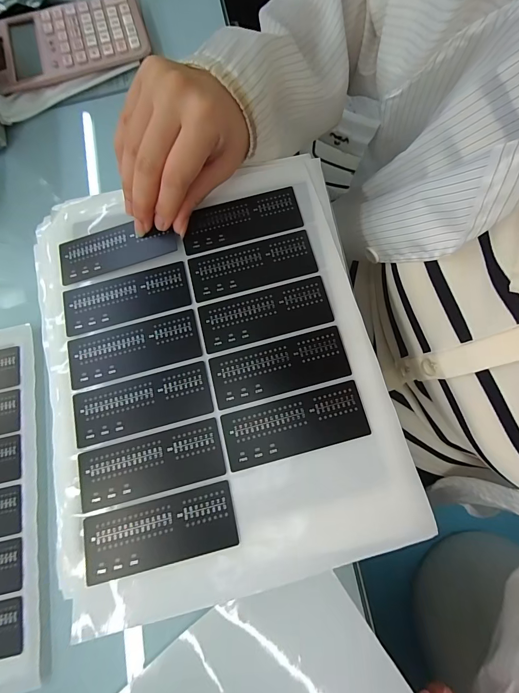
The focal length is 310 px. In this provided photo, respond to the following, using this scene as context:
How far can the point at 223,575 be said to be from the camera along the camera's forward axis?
20.3 cm

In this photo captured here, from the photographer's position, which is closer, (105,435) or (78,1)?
(105,435)

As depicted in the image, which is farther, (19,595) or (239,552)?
(19,595)

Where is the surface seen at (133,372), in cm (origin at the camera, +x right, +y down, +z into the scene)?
(-8.9, 1.6, 22.9)

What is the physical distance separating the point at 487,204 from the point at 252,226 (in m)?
0.152

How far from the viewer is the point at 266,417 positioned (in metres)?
0.218

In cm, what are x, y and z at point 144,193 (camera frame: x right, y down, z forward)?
(-7.6, -10.3, 20.1)

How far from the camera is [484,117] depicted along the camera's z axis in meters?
0.171

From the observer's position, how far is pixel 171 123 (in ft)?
0.582

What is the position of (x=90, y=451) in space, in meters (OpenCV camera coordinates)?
(-0.112, 0.067, 0.224)

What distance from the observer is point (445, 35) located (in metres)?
0.180

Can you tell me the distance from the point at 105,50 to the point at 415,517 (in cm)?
52.7

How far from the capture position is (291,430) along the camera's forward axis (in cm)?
21.6

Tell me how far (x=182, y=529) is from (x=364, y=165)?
448 mm

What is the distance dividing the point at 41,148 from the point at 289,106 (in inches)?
12.33

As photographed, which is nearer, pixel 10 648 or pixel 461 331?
pixel 461 331

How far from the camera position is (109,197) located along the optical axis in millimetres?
249

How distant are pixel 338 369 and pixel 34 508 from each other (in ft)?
0.880

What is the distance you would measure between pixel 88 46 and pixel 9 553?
0.501 metres

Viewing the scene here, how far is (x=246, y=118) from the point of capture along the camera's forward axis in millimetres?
193

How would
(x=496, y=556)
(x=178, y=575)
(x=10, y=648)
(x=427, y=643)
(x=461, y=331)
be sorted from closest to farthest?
(x=178, y=575) → (x=461, y=331) → (x=10, y=648) → (x=427, y=643) → (x=496, y=556)

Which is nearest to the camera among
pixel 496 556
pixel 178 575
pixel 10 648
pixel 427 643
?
pixel 178 575

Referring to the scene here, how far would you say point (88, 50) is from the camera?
0.323 meters
